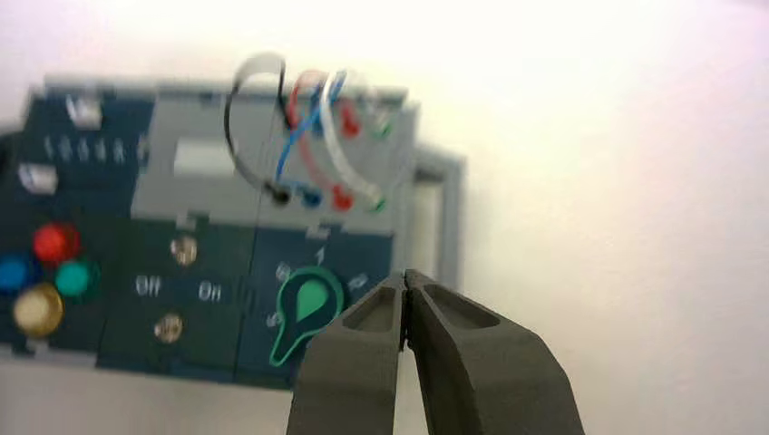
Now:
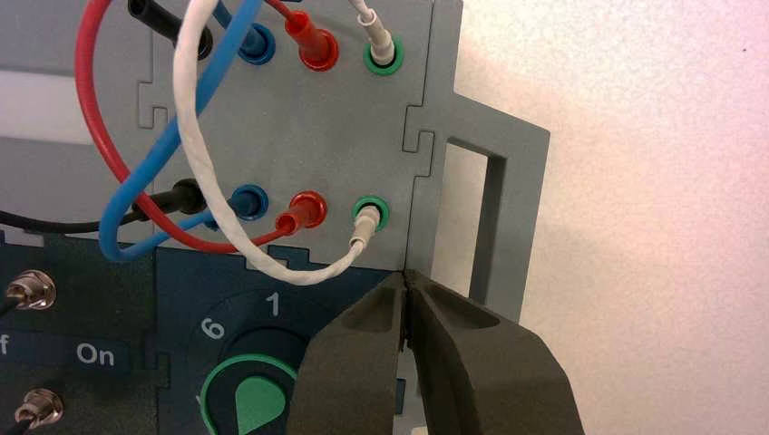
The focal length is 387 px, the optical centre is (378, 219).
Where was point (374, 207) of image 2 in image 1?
[377, 197]
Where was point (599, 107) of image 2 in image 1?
[496, 160]
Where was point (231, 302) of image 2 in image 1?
[296, 255]
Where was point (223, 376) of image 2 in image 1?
[292, 282]
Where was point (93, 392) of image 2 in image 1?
[202, 317]
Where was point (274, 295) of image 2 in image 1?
[321, 250]
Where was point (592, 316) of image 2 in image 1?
[512, 278]
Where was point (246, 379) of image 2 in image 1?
[305, 281]
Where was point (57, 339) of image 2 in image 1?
[189, 281]
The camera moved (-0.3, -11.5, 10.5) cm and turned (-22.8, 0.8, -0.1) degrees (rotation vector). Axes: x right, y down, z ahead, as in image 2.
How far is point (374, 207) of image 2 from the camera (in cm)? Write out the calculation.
Match in image 1: (377, 197)
Lens distortion: small
With the camera's turn undone = (377, 197) rotated by (22.8, -0.8, 0.1) degrees = (371, 30)
Shift in y = 30 - 207 = -177 px
Pixels from centre = 30 - 219 = -189 px
Depth = (focal length × move down - pixels from centre × move ahead) / shift = (387 × (-11.5) - (-189) × 10.5) / (-177) = (-4450.5 - (-1984.5)) / (-177) = -2466 / (-177) = 13.9 cm
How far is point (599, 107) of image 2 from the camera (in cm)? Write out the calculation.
Match in image 1: (496, 160)
Lens distortion: small
With the camera's turn undone = (496, 160) rotated by (22.8, -0.8, 0.1) degrees = (508, -17)
Shift in y = -17 - 107 = -124 px
Pixels from centre = -17 - 219 = -236 px
Depth = (focal length × move down - pixels from centre × move ahead) / shift = (387 × (-11.5) - (-236) × 10.5) / (-124) = (-4450.5 - (-2478)) / (-124) = -1972.5 / (-124) = 15.9 cm
